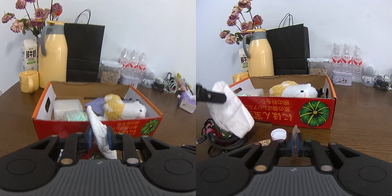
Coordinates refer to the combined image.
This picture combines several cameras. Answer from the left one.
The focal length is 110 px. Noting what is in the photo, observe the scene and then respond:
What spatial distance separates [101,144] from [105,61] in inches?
21.54

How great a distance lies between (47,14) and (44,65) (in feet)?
0.84

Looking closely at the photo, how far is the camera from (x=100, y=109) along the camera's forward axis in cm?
37.4

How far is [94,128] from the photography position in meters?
0.14

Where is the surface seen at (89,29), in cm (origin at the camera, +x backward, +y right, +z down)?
(-50.8, -4.5, -35.6)

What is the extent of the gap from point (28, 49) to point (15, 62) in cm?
30.8

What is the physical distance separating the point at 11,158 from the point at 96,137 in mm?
97

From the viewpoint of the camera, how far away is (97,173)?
4.9cm

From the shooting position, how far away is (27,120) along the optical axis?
28.4 centimetres

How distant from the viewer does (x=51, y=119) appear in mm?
305

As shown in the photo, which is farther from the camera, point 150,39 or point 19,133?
point 150,39

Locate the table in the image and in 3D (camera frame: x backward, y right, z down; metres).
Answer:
(10,114), at (-0.287, -0.289, 0.053)

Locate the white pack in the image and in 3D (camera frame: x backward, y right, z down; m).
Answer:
(100,132), at (-0.132, 0.003, 0.042)

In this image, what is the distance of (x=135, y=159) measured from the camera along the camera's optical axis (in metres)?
0.06

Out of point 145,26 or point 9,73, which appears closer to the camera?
point 145,26

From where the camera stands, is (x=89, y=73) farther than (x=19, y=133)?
Yes

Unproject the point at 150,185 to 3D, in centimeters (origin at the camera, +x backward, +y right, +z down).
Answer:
(-3.7, 2.5, 4.1)

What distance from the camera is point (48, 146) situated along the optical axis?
0.240ft

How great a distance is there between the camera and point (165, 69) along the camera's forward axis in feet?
2.43
